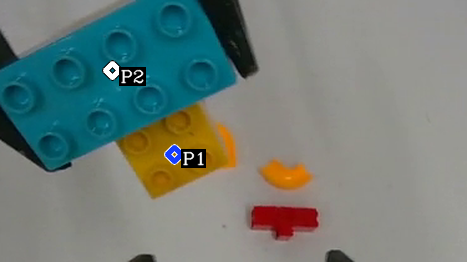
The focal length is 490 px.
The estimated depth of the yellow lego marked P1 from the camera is 16.1 cm.
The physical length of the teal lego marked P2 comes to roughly 6.4 cm.
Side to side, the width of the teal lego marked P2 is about 3.2 cm.
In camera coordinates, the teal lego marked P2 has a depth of 13.9 cm.
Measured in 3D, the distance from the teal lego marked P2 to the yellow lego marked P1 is 3.4 cm.
